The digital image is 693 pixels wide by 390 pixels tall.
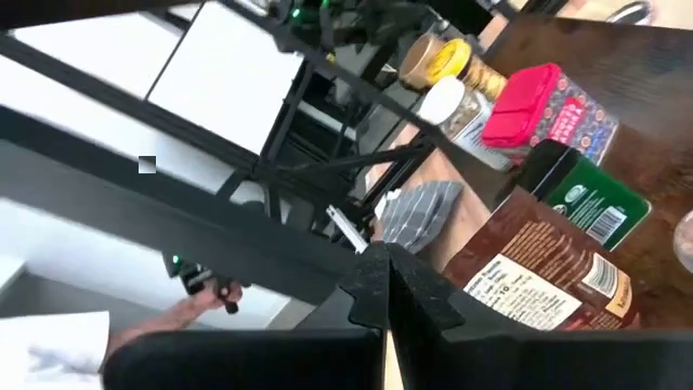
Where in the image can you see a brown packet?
(541,293)

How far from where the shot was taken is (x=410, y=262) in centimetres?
8.9

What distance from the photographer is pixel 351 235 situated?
2.589 ft

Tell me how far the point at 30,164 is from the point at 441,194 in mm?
540

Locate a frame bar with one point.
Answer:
(196, 232)

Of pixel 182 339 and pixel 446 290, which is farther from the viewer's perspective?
pixel 446 290

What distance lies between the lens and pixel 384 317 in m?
0.06

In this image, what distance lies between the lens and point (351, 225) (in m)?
0.80

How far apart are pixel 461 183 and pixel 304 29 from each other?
34.5 centimetres

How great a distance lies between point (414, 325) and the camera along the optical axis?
71 mm

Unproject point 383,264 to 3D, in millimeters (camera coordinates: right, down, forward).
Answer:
(8, 17, 87)

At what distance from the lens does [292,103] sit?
10.526ft

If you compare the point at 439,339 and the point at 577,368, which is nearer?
the point at 577,368

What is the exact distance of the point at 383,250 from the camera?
0.322 feet

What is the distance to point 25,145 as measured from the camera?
1.157ft

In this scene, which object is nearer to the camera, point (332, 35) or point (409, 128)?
point (332, 35)

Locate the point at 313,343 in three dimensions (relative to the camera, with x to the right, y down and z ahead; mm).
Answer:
(-4, 14, 34)

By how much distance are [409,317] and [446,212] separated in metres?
0.52

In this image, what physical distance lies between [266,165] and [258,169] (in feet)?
0.07
